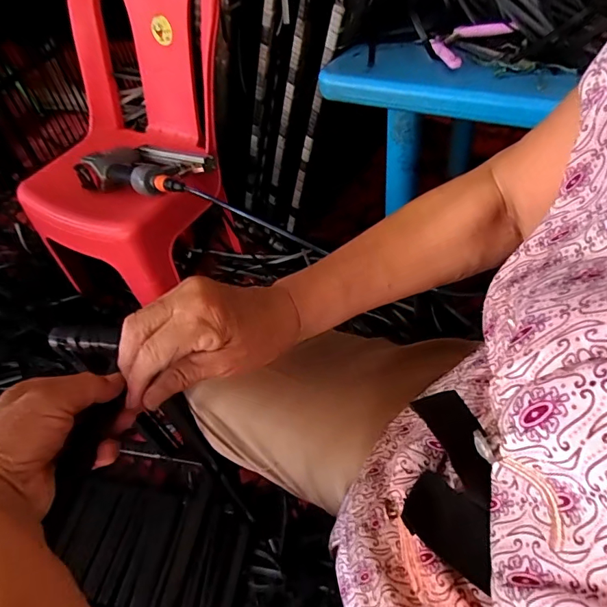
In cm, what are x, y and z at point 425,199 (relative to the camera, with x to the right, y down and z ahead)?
(10.1, -8.6, 37.8)

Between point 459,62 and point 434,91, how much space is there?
0.060 metres

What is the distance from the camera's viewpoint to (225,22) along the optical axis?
821mm

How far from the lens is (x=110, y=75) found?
1001 mm

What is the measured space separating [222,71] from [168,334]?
79.9 centimetres

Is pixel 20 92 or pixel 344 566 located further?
pixel 20 92

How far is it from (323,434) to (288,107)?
26.54 inches

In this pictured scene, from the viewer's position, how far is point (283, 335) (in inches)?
12.99

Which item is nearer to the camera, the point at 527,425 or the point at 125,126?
the point at 527,425

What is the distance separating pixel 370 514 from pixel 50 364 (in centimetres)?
90.2

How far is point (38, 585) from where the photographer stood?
0.662 feet

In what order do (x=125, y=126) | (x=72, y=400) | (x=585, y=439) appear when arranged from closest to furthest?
(x=585, y=439), (x=72, y=400), (x=125, y=126)

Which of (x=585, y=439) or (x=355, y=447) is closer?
(x=585, y=439)

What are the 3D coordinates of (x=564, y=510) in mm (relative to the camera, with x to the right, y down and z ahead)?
(85, 67, 147)

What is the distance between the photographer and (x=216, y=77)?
0.926m

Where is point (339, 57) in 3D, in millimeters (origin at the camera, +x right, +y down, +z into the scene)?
(56, -386, 712)

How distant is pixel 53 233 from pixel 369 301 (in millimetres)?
742

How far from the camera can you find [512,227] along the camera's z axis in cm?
36.3

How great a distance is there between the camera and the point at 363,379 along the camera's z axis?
15.61 inches

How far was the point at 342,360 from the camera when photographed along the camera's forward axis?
403 mm

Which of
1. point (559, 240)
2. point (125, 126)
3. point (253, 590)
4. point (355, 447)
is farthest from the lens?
point (125, 126)

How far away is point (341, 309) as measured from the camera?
348 mm

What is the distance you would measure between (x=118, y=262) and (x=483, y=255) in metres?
0.667
